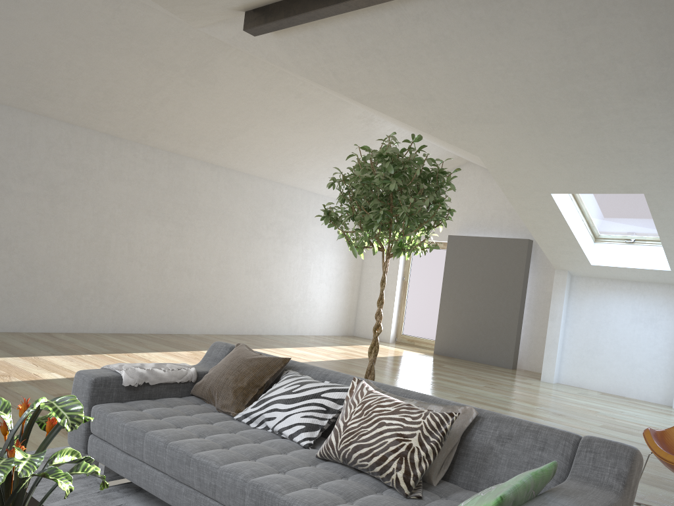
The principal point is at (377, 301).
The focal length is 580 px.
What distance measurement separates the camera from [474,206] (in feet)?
36.0

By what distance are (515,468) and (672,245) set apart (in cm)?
586

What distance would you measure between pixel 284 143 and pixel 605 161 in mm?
5063

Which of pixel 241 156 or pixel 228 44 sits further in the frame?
pixel 241 156

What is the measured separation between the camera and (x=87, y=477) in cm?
298

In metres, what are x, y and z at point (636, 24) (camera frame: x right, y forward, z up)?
(1.94, 4.38, 2.08)

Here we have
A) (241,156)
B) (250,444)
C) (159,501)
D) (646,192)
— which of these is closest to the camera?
(250,444)

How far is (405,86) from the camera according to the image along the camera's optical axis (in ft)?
19.8

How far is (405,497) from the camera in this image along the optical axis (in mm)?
2104

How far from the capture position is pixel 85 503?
2.67 metres

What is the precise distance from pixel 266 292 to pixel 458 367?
147 inches

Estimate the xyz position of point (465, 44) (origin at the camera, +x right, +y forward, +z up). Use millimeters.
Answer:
(778, 5187, 2280)

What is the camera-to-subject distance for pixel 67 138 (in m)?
7.67

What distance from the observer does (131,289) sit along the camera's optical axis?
859cm

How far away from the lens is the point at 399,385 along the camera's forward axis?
23.0ft

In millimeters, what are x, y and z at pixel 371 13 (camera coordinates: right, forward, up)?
(-53, 5232, 2577)

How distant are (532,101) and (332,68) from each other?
2128 millimetres

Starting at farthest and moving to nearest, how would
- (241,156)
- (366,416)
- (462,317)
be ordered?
(462,317) → (241,156) → (366,416)

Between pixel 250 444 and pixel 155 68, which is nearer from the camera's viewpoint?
pixel 250 444

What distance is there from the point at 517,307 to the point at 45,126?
7467 millimetres

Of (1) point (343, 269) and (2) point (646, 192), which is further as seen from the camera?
(1) point (343, 269)

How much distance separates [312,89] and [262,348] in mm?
3767

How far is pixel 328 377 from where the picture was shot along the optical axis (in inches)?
118
